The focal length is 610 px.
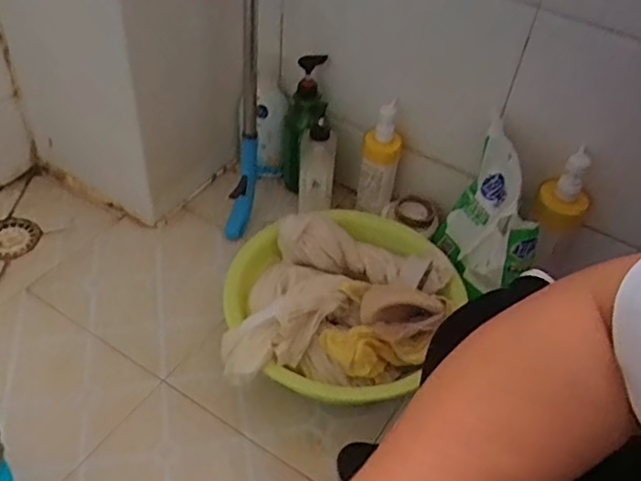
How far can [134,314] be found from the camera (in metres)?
0.99

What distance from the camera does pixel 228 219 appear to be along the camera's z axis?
45.63 inches

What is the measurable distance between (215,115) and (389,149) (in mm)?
383

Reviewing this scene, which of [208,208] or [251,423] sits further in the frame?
[208,208]

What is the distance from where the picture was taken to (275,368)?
807 mm

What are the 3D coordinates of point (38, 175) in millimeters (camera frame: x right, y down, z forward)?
(-573, -133, 1241)

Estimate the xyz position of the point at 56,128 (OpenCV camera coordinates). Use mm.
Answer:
(-512, -217, 1182)

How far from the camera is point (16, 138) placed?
1.18 meters

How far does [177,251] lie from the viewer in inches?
43.30

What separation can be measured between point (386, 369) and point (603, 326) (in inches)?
23.61

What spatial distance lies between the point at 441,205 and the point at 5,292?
0.86m

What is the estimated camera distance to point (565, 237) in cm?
100.5

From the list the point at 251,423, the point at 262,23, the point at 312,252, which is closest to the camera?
the point at 251,423

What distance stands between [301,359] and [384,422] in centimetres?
14.8

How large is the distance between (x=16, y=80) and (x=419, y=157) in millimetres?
772

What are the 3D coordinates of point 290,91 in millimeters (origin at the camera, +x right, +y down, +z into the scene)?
(-58, -285, 1171)

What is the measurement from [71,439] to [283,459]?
28.6cm

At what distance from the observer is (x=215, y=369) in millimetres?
914

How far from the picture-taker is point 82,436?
824 mm

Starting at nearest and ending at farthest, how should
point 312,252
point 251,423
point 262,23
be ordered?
point 251,423 → point 312,252 → point 262,23

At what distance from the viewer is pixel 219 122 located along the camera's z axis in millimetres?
1297

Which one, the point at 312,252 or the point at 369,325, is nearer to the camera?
the point at 369,325
